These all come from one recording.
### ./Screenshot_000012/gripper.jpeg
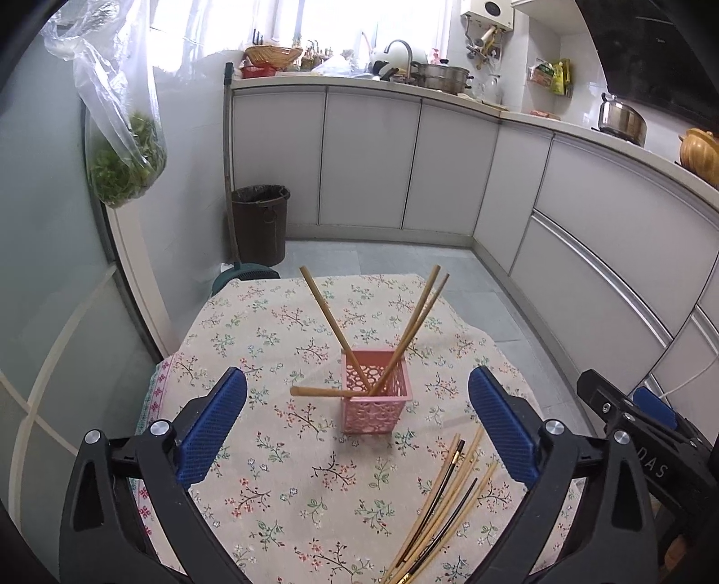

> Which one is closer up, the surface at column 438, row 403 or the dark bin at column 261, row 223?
the surface at column 438, row 403
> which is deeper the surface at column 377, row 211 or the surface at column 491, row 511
the surface at column 377, row 211
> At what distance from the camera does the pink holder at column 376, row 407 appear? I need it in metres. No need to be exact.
0.30 m
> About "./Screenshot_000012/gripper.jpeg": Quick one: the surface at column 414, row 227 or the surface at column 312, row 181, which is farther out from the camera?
the surface at column 414, row 227
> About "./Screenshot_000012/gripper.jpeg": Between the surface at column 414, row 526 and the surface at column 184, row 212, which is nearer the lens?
the surface at column 414, row 526
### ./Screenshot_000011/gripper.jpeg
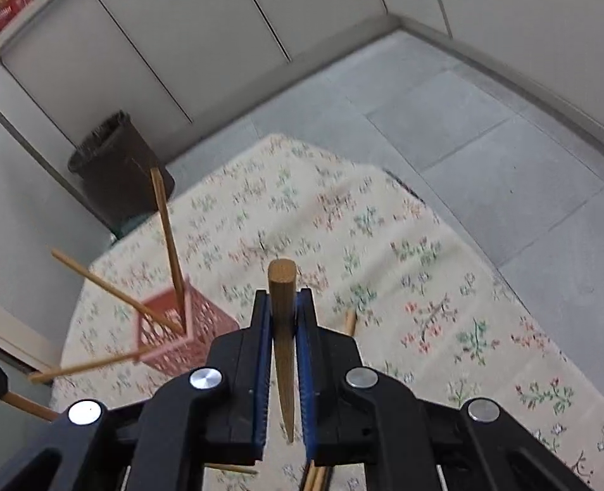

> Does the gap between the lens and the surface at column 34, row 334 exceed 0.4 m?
yes
